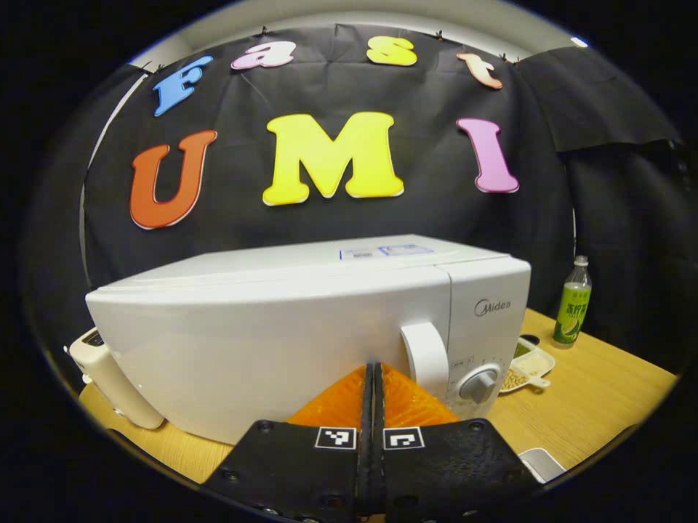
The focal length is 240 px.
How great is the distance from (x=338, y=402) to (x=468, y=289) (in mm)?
101

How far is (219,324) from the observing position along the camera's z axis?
0.388 ft

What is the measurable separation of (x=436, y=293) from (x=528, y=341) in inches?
15.67

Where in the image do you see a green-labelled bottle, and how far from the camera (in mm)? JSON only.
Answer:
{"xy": [574, 301], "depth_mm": 248}

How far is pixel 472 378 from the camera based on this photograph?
0.133 meters

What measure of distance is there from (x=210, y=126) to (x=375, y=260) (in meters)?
0.640

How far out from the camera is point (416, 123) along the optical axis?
535 mm

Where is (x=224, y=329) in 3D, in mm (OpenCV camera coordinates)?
(-75, 45, 119)

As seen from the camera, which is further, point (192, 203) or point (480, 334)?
point (192, 203)

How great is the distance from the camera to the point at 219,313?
0.117 meters

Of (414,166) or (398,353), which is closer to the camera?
(398,353)

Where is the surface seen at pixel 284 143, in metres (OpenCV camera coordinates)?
(-0.167, -0.327, 0.490)

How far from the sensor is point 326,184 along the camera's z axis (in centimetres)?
52.0

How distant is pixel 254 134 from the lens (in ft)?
1.551

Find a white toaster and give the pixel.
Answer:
(110,378)

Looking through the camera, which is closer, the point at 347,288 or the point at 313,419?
the point at 313,419

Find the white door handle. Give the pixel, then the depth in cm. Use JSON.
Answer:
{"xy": [424, 360], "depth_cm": 11.0}

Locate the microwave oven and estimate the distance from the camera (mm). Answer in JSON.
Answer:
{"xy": [307, 327], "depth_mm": 121}

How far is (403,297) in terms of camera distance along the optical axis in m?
0.121

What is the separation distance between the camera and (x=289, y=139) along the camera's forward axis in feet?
1.608

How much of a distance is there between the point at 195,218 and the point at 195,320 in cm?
47.4
